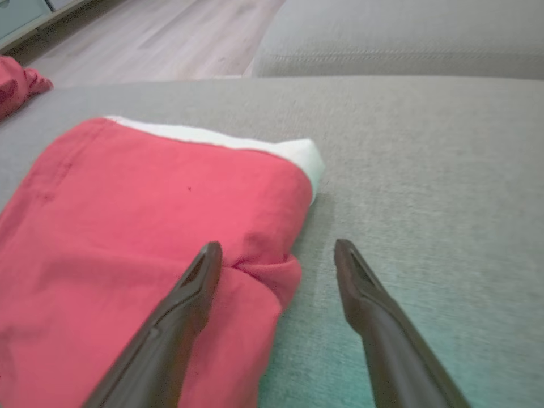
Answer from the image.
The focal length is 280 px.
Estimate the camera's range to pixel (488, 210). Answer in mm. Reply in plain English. The distance between the lens and pixel (488, 210) is 151 mm.
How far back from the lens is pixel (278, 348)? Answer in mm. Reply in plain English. Measured from the camera, pixel (278, 348) is 121 mm away.
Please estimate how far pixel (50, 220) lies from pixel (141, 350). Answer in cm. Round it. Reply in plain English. The distance separating pixel (50, 220) and pixel (141, 350) is roughly 11 cm.
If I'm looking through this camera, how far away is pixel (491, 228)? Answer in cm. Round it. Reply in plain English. The distance between the lens and pixel (491, 228) is 14 cm.
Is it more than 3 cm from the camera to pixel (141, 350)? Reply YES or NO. YES
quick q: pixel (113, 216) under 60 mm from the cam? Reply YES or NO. NO
